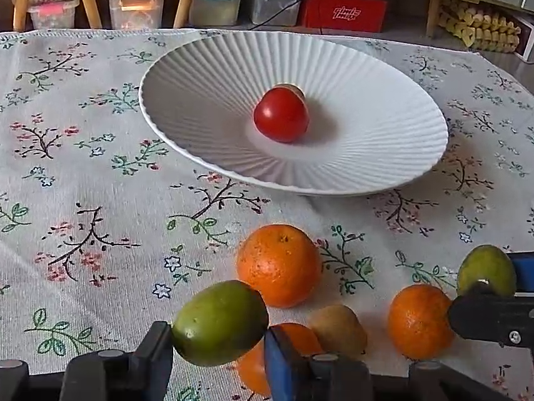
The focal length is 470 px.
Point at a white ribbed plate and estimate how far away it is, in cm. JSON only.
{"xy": [387, 149], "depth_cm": 29.7}
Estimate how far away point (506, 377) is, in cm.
20.6
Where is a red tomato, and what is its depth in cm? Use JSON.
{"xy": [281, 114], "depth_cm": 30.5}
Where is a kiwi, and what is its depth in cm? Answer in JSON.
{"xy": [337, 331], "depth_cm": 20.1}
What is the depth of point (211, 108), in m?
0.32
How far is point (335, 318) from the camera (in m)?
0.20
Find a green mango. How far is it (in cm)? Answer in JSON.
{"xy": [221, 323], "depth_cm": 14.6}
